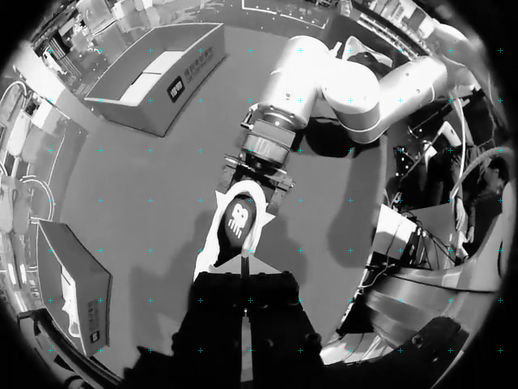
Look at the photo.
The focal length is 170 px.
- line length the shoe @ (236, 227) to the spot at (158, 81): 34.6cm
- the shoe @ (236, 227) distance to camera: 31.5cm
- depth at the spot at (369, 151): 40.4cm
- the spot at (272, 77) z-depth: 24.8cm
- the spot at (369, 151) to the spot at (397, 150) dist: 147.4cm
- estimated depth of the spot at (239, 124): 39.8cm
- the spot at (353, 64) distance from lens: 18.5cm
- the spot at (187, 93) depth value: 38.3cm
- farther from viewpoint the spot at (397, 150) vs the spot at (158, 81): the spot at (397, 150)
